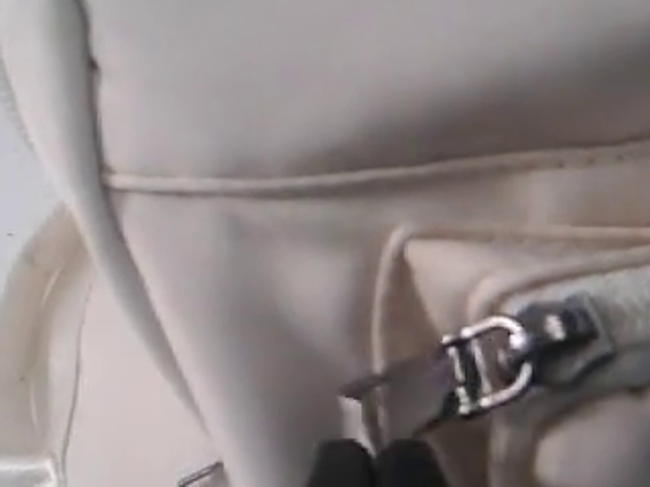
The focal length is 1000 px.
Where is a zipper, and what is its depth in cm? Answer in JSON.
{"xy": [590, 337], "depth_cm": 10.9}
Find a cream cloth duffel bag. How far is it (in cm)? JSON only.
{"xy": [594, 110], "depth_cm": 12.2}
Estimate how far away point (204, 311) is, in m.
0.13
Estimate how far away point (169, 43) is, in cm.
12.4
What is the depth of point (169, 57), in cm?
12.5
